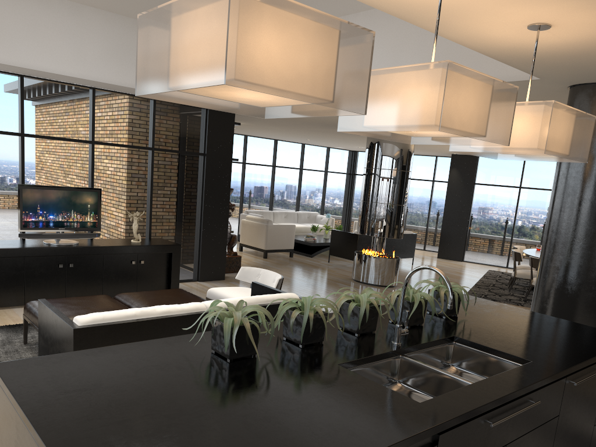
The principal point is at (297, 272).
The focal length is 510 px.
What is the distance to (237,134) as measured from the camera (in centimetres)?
1293

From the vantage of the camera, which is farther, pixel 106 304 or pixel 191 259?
pixel 191 259

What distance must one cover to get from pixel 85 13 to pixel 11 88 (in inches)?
50.6

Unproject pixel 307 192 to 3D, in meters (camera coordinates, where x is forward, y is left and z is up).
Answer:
(14.91, -0.26, 2.31)

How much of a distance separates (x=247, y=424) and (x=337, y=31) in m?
1.21

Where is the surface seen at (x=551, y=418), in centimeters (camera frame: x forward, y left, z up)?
(235, -116, -67)

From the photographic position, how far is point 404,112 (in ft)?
6.72

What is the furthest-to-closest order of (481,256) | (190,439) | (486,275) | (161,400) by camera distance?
(481,256) > (486,275) > (161,400) > (190,439)

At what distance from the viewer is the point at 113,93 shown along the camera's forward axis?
6999 millimetres

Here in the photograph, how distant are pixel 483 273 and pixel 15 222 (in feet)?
31.4

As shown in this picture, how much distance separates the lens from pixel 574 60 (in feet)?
11.1

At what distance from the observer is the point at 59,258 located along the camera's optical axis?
628 centimetres

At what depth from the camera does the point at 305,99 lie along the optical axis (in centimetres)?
149

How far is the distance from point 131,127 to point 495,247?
957cm

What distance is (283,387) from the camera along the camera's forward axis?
6.16 ft

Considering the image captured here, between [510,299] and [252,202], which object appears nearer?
[510,299]

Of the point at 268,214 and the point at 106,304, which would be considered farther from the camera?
the point at 268,214

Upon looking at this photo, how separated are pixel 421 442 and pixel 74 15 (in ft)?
20.5

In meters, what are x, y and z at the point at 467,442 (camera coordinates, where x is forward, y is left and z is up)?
(1.85, -0.61, -0.61)

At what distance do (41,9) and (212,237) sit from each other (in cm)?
384

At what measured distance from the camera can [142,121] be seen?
289 inches

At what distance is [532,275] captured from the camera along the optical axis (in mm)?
9045

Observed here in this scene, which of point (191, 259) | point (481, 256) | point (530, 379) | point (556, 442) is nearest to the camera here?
point (530, 379)
